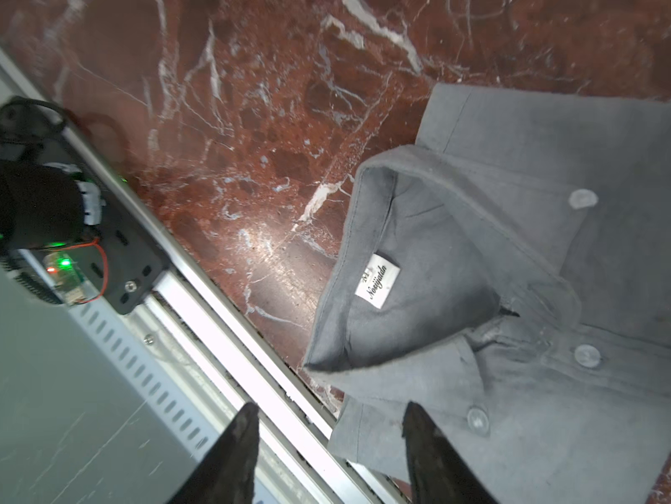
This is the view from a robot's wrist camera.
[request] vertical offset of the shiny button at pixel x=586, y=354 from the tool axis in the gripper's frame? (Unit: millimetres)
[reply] down: 34
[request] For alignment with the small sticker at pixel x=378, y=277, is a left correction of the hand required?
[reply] nope
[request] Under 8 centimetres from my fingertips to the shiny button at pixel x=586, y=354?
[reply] nope
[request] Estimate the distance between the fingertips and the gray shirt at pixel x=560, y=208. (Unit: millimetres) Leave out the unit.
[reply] 164
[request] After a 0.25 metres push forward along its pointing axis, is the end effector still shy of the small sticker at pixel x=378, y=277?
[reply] nope
